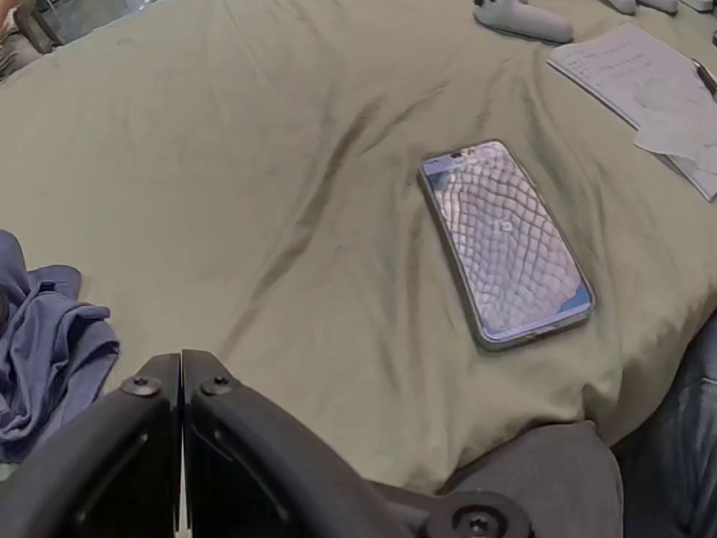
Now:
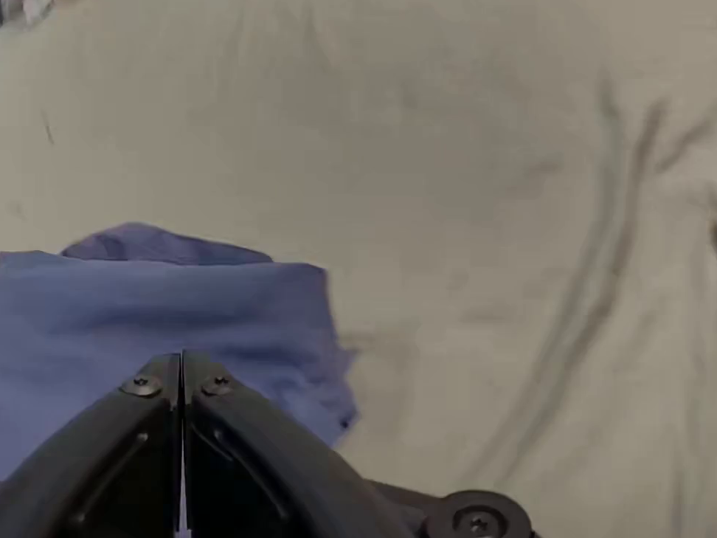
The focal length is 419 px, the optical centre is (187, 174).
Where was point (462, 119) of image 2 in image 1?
[211, 155]
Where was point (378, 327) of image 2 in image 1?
[142, 291]
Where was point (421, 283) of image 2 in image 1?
[170, 260]
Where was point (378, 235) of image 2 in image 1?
[146, 239]
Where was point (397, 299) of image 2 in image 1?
[155, 272]
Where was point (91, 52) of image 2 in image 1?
out of view
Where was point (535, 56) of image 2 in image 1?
[276, 96]
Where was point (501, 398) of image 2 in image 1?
[220, 315]
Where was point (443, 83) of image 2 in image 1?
[204, 134]
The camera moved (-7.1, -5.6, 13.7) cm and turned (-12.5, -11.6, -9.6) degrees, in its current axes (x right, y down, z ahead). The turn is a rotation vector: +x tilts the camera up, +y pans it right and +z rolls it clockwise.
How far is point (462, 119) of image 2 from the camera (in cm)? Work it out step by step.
Match in image 1: (211, 155)
Lens distortion: too large to triangulate
Estimated depth ≈ 23.9 cm
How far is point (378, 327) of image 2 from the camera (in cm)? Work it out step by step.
Match in image 1: (142, 291)
Lens distortion: too large to triangulate
Estimated depth ≈ 18.1 cm
